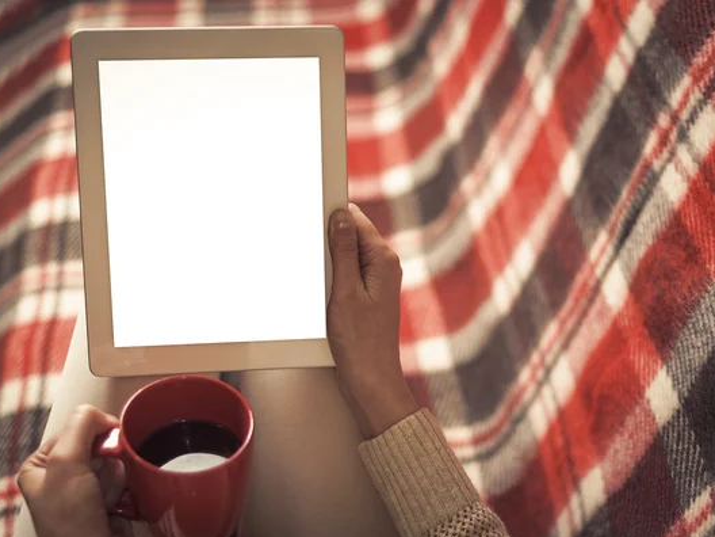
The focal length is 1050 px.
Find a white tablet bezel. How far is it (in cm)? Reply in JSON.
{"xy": [96, 186], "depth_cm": 72.3}
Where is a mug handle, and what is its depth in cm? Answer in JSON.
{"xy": [115, 452], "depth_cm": 65.1}
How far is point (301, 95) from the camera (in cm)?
72.1
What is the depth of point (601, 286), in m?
0.800
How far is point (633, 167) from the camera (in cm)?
77.5
